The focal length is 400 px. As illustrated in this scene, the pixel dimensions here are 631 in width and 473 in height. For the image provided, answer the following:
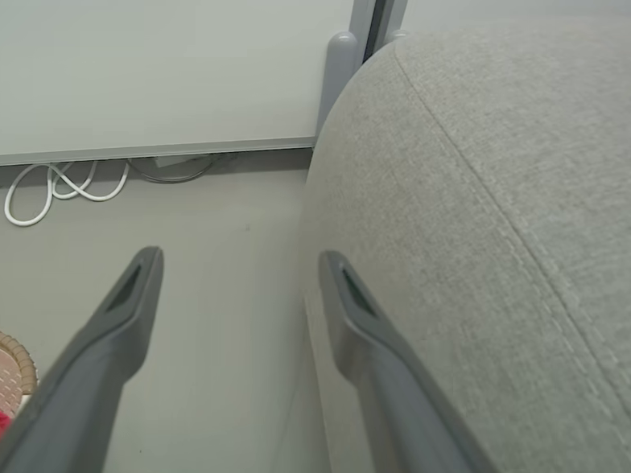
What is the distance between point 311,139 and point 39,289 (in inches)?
18.62

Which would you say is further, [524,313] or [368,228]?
[368,228]

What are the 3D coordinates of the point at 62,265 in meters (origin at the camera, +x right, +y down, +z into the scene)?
(-0.363, 0.041, 0.508)

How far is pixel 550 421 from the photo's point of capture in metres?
0.12

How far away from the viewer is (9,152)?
20.93 inches

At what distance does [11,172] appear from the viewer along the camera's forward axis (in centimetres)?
62.1

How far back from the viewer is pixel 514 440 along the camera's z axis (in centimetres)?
13.0

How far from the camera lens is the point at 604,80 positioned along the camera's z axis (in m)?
0.21

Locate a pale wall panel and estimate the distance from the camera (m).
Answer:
(55, 51), 0.455 m

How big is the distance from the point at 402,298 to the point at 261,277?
0.38m

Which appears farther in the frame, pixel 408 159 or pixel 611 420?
pixel 408 159

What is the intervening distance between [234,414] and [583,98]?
1.303 ft

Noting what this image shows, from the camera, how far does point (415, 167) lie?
20.9cm

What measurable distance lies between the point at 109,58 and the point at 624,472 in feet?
1.94

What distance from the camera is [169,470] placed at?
366 mm

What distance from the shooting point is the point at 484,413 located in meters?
0.14

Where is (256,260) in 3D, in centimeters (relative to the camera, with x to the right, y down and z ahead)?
(-8.7, 3.5, 56.7)

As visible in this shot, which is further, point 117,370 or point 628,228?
point 628,228

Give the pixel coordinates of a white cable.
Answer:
(61, 187)
